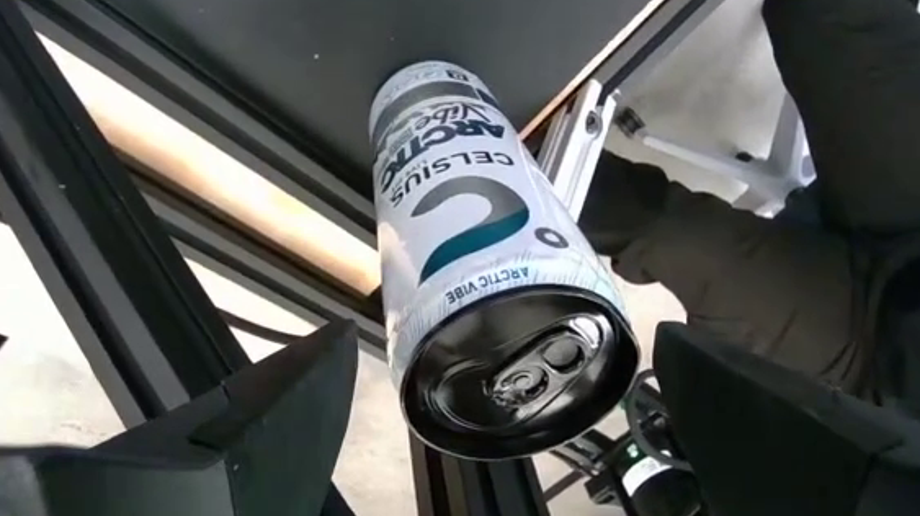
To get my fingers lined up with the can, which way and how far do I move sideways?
2 millimeters right.
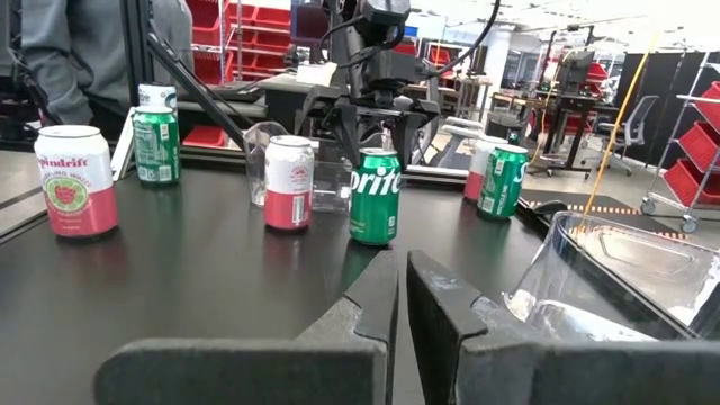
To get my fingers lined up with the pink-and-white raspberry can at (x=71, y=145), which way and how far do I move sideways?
330 millimeters left.
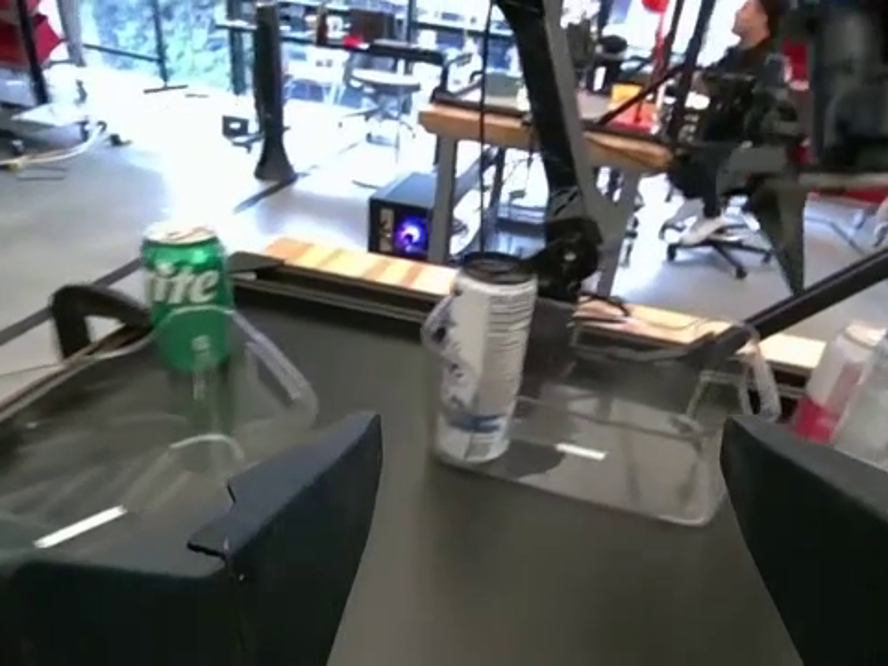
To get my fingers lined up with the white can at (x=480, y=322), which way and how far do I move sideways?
25 millimeters left.
